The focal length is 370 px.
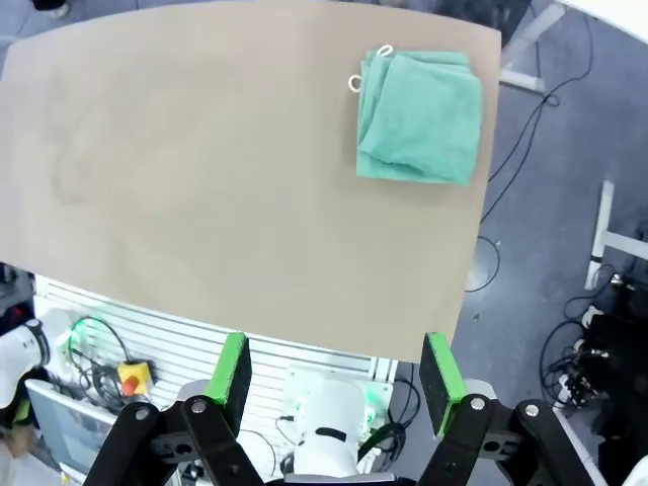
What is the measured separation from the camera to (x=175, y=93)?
0.584m

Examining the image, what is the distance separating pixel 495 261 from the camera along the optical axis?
1.440m

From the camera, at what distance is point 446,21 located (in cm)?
50.9

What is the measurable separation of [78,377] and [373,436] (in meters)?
0.848

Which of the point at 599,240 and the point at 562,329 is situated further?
the point at 562,329

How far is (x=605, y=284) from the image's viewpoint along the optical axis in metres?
1.368

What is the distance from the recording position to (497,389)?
1538 millimetres

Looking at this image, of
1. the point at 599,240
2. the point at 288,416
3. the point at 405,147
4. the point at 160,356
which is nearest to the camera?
the point at 405,147

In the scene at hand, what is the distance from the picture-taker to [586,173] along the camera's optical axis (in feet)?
4.274

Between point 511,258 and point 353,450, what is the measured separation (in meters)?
1.151

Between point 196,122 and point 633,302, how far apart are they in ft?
5.873

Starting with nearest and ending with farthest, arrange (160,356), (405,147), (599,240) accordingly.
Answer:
(405,147) < (160,356) < (599,240)

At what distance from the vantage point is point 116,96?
1.961 feet

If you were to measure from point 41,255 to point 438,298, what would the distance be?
0.875m

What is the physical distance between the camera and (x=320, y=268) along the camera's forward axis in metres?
0.611

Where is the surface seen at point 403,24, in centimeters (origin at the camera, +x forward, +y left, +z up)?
(51.9, -12.9, 37.5)

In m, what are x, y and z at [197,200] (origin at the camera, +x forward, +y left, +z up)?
(0.616, 0.224, 0.088)

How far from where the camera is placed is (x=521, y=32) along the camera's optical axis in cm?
83.5

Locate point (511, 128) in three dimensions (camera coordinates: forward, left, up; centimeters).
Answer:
(132.7, -77.0, 50.9)

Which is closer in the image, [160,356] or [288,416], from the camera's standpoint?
[288,416]

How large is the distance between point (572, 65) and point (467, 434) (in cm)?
178.3

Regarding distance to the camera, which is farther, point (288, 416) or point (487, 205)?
point (487, 205)

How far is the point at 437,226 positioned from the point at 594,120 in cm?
133.6
